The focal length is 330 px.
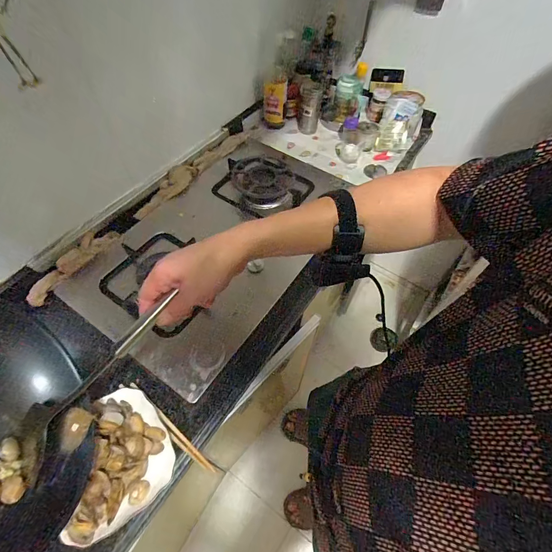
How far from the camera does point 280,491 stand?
3.931ft

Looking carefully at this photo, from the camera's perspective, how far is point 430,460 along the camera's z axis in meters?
0.258

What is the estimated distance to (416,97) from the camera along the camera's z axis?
989 mm

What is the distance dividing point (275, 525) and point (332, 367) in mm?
626

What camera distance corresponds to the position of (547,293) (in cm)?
22.6

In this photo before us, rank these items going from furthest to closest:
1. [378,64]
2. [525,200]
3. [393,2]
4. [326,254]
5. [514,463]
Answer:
[378,64] → [393,2] → [326,254] → [525,200] → [514,463]

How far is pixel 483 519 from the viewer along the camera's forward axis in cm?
21.3

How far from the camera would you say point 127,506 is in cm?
51.6

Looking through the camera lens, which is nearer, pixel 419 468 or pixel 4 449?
pixel 419 468

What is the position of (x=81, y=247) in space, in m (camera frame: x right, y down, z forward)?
(-0.469, -0.068, 0.790)

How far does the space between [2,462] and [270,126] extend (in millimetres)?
1066

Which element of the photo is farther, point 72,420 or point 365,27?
point 365,27

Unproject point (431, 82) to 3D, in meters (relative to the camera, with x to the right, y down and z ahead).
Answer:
(0.536, -0.668, 1.128)

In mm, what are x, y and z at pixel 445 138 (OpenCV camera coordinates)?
(577, -466, 1113)

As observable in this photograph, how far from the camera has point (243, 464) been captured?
122.4cm

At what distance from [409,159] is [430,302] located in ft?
2.481

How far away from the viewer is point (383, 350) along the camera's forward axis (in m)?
1.502

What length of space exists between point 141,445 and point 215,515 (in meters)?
0.779

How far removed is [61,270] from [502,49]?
4.565 ft

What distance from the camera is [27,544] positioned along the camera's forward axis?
44.9 centimetres

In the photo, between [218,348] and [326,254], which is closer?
[326,254]

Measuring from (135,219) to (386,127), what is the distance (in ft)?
2.607

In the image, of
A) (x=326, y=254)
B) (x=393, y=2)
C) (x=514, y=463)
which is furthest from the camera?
(x=393, y=2)
